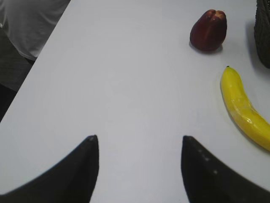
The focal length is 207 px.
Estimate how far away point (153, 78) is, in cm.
37.6
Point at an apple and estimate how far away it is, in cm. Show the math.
Location: (209, 29)
Edges: (195, 22), (225, 37)
Apparent size = sqrt((225 - 195)^2 + (37 - 22)^2) = 34 px
Real size ≈ 6.2 cm
Depth = focal length * real size / apparent size = 207 * 6.2 / 34 = 37.7 cm
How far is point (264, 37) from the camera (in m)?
0.37
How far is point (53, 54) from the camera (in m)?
0.41
